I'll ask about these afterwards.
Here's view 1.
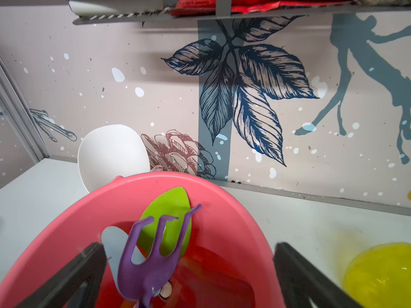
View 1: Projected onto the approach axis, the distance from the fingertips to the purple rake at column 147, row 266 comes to 5 centimeters.
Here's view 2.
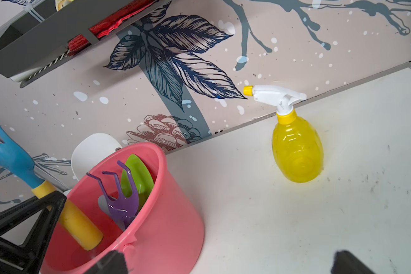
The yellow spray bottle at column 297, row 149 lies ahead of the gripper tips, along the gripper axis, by 25 centimeters.
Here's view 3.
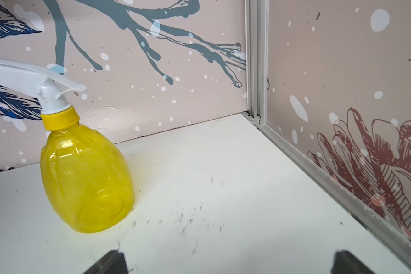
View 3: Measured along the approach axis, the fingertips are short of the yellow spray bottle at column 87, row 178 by 13 centimeters.
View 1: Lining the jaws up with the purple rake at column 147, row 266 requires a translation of 4 centimeters left and 9 centimeters down.
